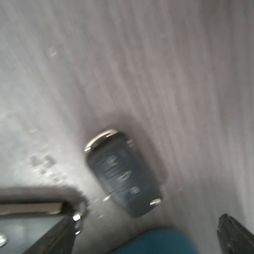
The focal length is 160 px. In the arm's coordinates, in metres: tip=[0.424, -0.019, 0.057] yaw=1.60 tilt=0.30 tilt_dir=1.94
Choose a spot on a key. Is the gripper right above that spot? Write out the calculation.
Key: pixel (124, 171)
Spot straight below the gripper: (134, 197)
Error right in the image ≈ -0.006 m
Error up in the image ≈ 0.020 m
Image right, in the arm's axes = (cos(yaw), sin(yaw)) = (cos(1.60), sin(1.60)) = (-0.029, 1.000)
Image up, in the arm's axes = (-sin(yaw), cos(yaw)) = (-1.000, -0.029)
Move = error right * image right + error up * image up = -0.006 * (-0.029, 1.000) + 0.020 * (-1.000, -0.029) = (-0.020, -0.007) m
Goal = tip + move = (0.424, -0.019) + (-0.020, -0.007) = (0.404, -0.026) m
Length of the move = sqrt((-0.020)^2 + (-0.007)^2) = 0.021 m
Lined up (within 0.02 m)? 0.021 >= 0.02, so no
